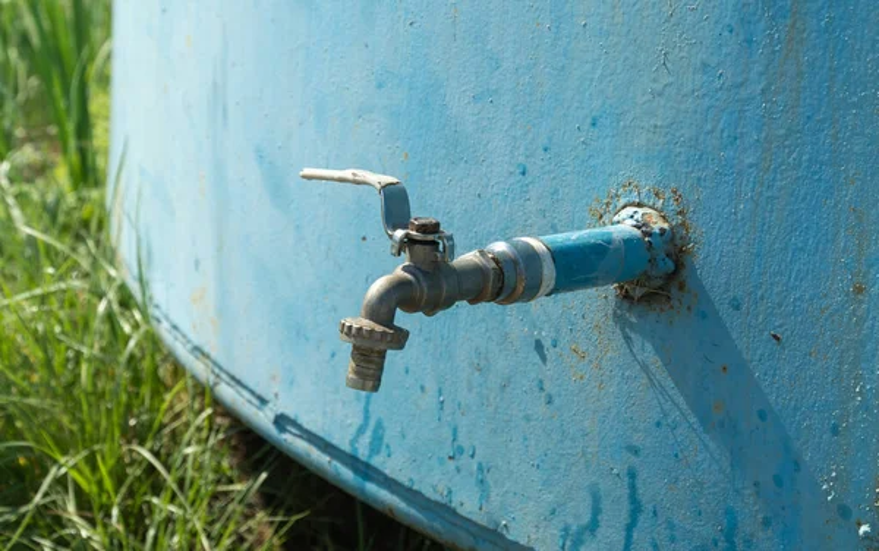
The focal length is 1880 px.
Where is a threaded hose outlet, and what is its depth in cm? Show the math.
Pixel: (369, 350)
Endpoints: (362, 390), (374, 321)
Size in the image = sqrt((374 - 362)^2 + (390 - 321)^2) = 70 px
Real size ≈ 3.5 cm
Depth = focal length * real size / size in the image = 1880 * 3.5 / 70 = 94.0 cm
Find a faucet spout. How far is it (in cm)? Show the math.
Pixel: (377, 328)
Endpoints: (355, 387), (400, 270)
Size in the image = sqrt((400 - 355)^2 + (387 - 270)^2) = 125 px
Real size ≈ 6.4 cm
Depth = focal length * real size / size in the image = 1880 * 6.4 / 125 = 96.3 cm
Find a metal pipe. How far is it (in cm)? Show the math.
Pixel: (596, 257)
Endpoints: (554, 263), (648, 251)
Size in the image = sqrt((648 - 554)^2 + (263 - 251)^2) = 95 px
Real size ≈ 5.1 cm
Depth = focal length * real size / size in the image = 1880 * 5.1 / 95 = 100.9 cm
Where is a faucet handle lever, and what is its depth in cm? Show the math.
Pixel: (381, 185)
Endpoints: (302, 169), (410, 214)
Size in the image = sqrt((410 - 302)^2 + (214 - 169)^2) = 117 px
Real size ≈ 6.3 cm
Depth = focal length * real size / size in the image = 1880 * 6.3 / 117 = 101.2 cm
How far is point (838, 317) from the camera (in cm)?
94.8
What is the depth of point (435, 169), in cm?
114.4
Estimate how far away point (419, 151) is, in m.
1.15
